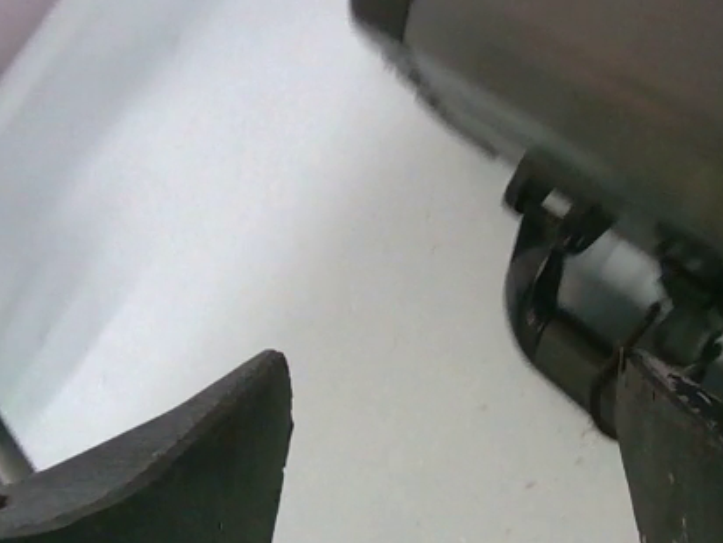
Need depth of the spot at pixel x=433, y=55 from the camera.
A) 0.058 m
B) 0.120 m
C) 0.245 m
C
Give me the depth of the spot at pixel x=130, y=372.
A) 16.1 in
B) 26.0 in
A
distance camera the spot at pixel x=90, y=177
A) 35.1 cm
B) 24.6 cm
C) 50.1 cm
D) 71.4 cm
C
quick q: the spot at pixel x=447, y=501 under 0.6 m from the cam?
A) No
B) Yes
B
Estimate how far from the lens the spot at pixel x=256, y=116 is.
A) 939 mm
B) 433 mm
B
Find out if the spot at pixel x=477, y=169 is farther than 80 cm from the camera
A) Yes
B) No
B
